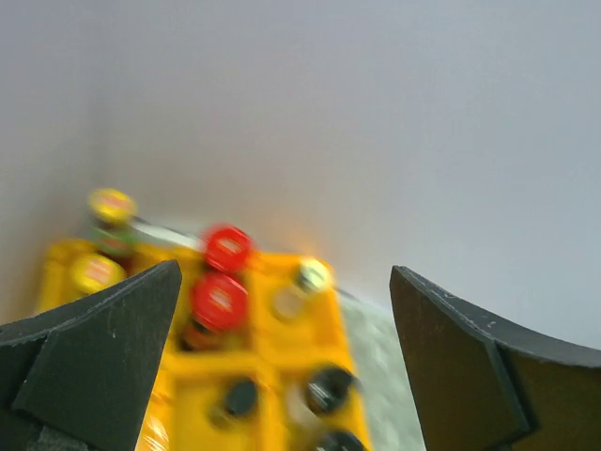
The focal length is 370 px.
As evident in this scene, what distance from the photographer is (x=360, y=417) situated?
0.455m

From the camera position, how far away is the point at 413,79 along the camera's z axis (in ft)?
1.123

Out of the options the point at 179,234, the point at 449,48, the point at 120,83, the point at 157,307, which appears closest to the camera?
the point at 157,307

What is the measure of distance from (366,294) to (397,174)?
27.3 centimetres

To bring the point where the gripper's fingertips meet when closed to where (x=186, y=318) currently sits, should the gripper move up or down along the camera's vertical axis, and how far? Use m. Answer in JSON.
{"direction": "down", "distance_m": 0.084}

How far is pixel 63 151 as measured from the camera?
1.247 ft

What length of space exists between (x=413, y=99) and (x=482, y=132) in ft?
0.266

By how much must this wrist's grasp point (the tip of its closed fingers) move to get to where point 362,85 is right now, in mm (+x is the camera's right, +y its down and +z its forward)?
(68, -156, 207)

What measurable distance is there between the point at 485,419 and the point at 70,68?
0.403m

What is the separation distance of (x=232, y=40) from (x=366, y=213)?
26.4cm

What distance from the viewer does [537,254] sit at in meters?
0.490

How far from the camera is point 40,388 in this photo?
0.071 metres

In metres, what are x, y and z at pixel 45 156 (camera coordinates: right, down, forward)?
(-0.242, -0.068, 0.347)

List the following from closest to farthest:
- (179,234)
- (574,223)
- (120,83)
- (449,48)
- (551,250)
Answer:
(449,48)
(120,83)
(574,223)
(551,250)
(179,234)

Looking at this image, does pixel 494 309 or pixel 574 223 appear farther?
pixel 494 309

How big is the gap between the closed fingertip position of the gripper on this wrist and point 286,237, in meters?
0.411

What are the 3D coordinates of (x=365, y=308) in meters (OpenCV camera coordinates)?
(0.117, 0.142, 0.647)

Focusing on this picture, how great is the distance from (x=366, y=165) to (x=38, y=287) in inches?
16.50

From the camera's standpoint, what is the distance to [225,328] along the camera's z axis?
1.302 ft

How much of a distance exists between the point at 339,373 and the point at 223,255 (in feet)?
0.630

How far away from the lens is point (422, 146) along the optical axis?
15.60 inches

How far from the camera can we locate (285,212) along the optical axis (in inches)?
20.44

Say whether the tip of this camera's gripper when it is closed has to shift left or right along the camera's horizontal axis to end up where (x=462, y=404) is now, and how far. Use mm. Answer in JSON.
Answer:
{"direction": "right", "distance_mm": 43}

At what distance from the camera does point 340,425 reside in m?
0.418

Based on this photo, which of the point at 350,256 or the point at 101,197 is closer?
the point at 101,197

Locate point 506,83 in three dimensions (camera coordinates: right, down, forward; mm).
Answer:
(188, -131, 330)

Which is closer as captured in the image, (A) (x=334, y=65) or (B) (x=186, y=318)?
(A) (x=334, y=65)
